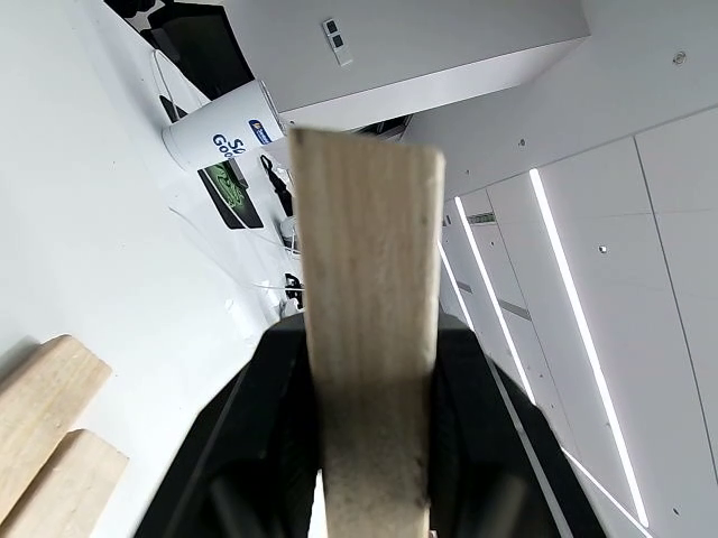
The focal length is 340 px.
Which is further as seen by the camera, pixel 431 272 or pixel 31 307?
pixel 31 307

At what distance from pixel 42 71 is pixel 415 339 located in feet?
1.411

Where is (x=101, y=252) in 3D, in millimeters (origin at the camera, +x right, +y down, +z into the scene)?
(-217, -34, 279)

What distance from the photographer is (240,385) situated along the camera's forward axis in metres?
0.062

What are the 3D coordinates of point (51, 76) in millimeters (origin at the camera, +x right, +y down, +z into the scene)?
(-289, -199, 305)

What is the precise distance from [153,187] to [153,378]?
0.828ft

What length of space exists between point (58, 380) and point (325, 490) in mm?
187

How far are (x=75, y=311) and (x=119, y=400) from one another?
6.8 centimetres

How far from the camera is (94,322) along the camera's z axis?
0.798 ft

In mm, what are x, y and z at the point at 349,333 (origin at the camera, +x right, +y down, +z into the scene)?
(-3, 8, 64)

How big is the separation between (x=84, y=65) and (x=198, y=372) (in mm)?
363

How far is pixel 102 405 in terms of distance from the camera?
22.2cm

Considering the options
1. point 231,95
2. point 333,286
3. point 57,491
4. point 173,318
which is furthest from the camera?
point 231,95

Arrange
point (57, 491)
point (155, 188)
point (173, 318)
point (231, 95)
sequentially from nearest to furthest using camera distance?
point (57, 491), point (173, 318), point (155, 188), point (231, 95)

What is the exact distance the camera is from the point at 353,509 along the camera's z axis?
0.075 meters

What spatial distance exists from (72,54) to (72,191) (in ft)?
0.668

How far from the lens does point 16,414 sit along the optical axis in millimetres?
154

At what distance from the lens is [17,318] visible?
19.1cm

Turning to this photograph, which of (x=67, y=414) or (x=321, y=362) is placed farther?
(x=67, y=414)

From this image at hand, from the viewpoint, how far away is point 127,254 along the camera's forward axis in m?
0.310

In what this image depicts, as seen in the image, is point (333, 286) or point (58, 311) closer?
point (333, 286)

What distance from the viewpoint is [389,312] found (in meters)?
0.063

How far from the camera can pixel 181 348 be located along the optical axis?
32.7cm
